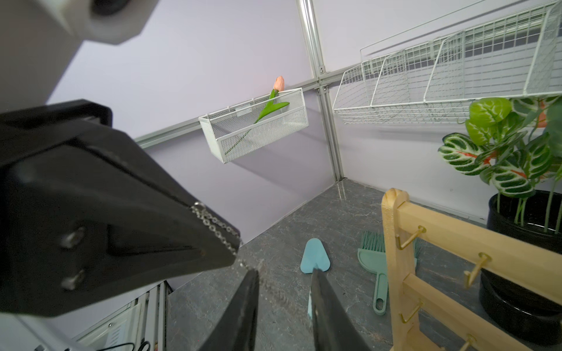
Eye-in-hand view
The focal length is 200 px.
How big is the sideways gap from the hand to the gold hook at (469, 274), and which way?
(A) left by 12.3 cm (B) right by 12.3 cm

(B) right by 12.3 cm

Is the green hand brush at (371, 256) beyond where the jaws end up after a 13 cm advance along their pointing direction?
(A) No (B) Yes

(B) Yes

Which way, and how far, should the hand shift sideways to be centered on the green hand brush at (371, 256)?
(A) right by 20.6 cm (B) left by 20.6 cm

(A) right by 20.6 cm

